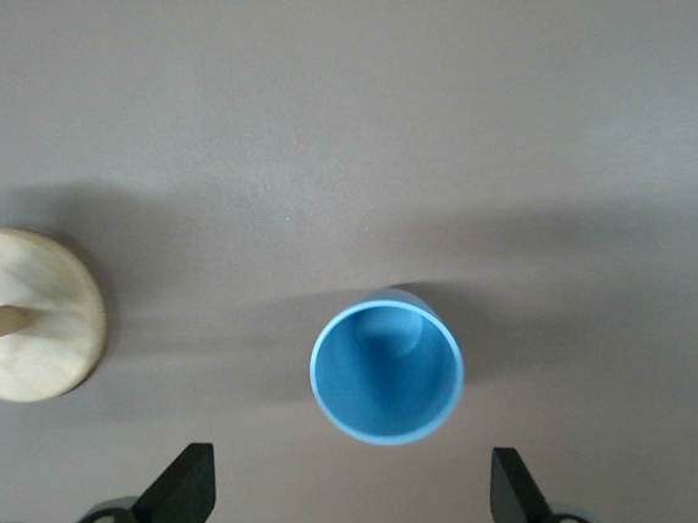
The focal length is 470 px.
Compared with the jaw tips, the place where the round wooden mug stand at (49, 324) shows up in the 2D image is higher.
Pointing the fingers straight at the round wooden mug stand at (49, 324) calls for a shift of 234 mm to the left and 26 mm up.
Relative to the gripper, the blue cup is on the right.
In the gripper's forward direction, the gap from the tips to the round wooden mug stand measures 178 mm.
